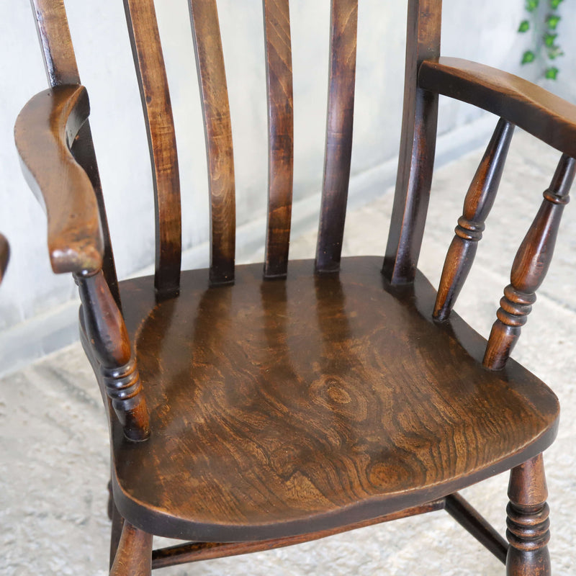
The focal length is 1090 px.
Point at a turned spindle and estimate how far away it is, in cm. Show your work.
Pixel: (472, 219)
Endpoints: (439, 320), (507, 121)
Size in the image = √((507 − 439)² + (320 − 121)²) = 210 px
Actual size ≈ 23.5 cm
Depth = focal length × actual size / size in the image = 1090 × 23.5 / 210 = 122.0 cm
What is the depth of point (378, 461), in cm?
108.5
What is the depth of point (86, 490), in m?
1.580
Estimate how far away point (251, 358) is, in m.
1.210
